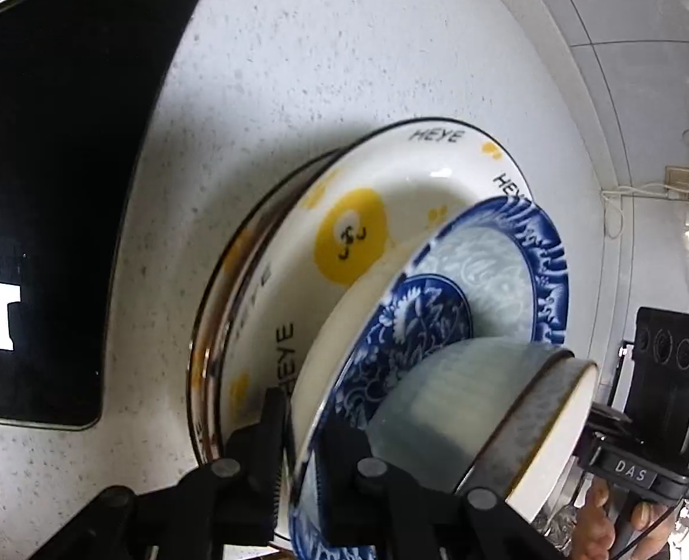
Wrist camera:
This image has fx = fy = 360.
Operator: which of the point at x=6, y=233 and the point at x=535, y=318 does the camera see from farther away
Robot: It's the point at x=535, y=318.
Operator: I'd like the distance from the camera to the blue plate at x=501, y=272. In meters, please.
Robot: It's roughly 0.162m from the lens.
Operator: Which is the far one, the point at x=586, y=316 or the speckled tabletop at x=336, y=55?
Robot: The more distant is the point at x=586, y=316.
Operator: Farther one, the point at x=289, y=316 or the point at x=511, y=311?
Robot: It's the point at x=511, y=311.
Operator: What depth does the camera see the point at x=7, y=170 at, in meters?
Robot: 0.073m or so.
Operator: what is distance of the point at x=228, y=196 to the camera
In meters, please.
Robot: Roughly 0.135m from the viewpoint.
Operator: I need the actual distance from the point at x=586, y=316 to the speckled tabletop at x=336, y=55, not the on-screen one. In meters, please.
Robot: Roughly 0.741m in a straight line.
